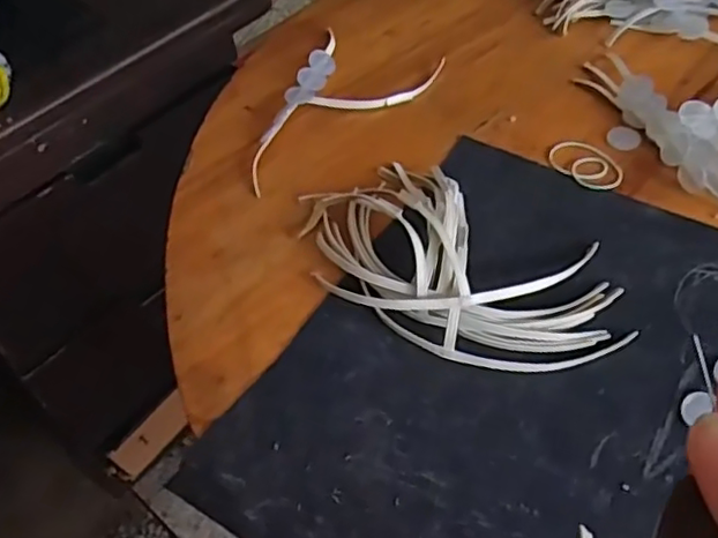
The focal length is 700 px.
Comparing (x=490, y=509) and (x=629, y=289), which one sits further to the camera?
(x=629, y=289)

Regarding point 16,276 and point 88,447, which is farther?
point 88,447

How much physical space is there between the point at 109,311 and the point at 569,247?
553 millimetres

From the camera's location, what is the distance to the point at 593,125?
0.56 m

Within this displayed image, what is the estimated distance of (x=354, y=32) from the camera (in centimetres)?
66.9

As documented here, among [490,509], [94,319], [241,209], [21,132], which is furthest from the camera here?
[94,319]

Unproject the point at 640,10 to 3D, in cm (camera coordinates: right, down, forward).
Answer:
(25.6, -23.5, 63.4)

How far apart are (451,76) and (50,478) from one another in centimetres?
89.3

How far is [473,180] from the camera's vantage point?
1.710 ft

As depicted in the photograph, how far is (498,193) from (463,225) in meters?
0.06

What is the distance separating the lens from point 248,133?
1.907 ft

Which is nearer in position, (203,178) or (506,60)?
(203,178)

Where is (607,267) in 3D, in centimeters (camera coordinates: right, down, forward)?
(16.5, -0.1, 46.2)

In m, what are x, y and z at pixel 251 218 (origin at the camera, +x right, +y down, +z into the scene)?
(-0.080, -0.037, 0.517)

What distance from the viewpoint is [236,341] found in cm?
44.8

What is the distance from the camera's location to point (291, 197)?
1.724 ft

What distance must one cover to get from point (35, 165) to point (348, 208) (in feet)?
1.06

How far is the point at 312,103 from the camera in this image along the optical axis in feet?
1.95

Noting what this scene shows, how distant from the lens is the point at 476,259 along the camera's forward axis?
0.45 metres

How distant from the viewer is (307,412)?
0.41 m

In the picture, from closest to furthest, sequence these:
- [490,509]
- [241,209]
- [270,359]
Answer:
[490,509]
[270,359]
[241,209]

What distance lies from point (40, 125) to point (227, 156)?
0.586ft

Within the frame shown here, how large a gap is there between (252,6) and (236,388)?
0.46 metres
